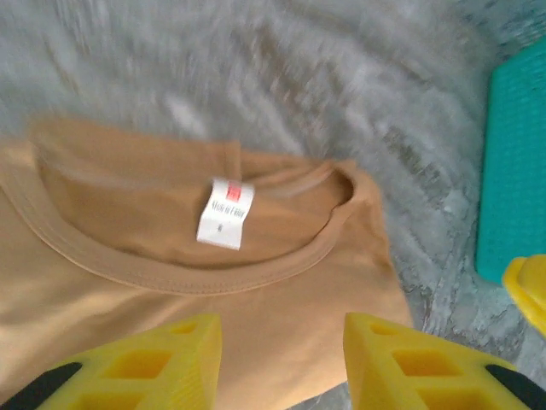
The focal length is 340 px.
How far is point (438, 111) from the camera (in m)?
0.369
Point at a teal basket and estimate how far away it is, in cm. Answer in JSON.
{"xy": [516, 171], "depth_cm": 36.2}
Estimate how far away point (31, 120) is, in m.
0.160
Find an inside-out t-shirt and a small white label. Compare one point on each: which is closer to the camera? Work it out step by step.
Inside-out t-shirt: at (128, 282), depth: about 14.9 cm
Small white label: at (225, 213), depth: about 17.4 cm
Comparison: 14.9 < 17.4
Closer: inside-out t-shirt
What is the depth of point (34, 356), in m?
0.133
